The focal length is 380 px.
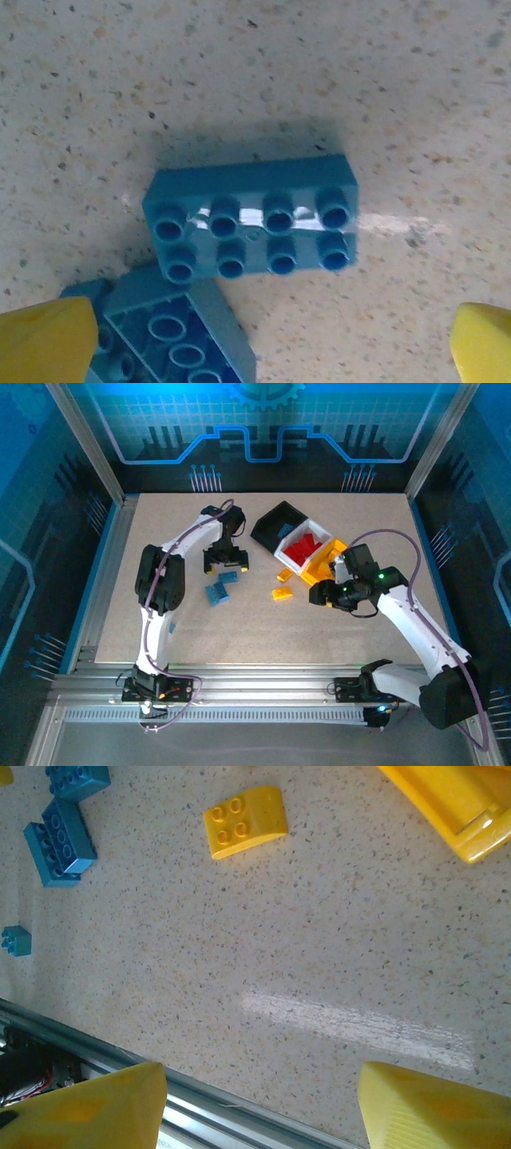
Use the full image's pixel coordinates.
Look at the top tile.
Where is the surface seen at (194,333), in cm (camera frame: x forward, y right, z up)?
(14.1, -2.2, -5.1)

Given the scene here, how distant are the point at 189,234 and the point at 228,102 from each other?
42 mm

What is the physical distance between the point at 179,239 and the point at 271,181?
3.2 cm

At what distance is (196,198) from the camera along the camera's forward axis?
0.11 m

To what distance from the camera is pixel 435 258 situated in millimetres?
146

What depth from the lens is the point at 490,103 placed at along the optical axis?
0.376 ft

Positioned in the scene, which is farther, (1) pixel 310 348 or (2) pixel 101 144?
(1) pixel 310 348

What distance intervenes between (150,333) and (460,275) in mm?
122

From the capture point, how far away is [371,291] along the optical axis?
0.16 metres

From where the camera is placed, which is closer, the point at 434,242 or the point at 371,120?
the point at 371,120

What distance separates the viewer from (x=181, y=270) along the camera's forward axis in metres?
0.12

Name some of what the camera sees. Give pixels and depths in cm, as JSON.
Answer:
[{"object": "desk", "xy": [424, 63], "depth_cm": 10.9}, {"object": "long blue brick", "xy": [251, 224], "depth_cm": 11.6}]

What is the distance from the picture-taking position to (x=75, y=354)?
0.286 feet

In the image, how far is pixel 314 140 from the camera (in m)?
0.12

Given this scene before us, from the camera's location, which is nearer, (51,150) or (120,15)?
(120,15)

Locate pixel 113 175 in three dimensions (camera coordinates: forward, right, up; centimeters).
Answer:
(13.0, -4.8, 0.6)

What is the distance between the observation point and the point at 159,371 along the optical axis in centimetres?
14.6

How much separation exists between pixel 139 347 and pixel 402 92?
4.87 inches
